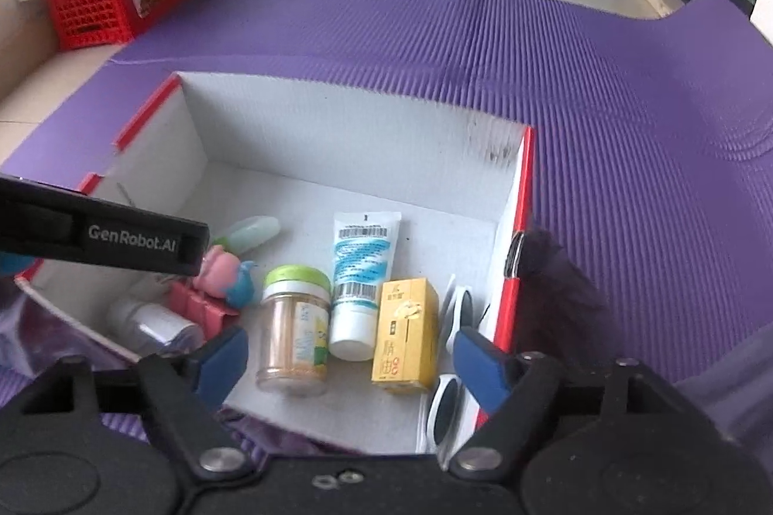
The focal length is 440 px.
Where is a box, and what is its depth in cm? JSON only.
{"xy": [406, 344], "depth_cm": 25.4}
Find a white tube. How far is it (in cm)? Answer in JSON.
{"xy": [363, 238], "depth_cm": 32.1}
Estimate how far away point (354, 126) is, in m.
0.309
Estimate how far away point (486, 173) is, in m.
0.300
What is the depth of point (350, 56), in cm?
56.7
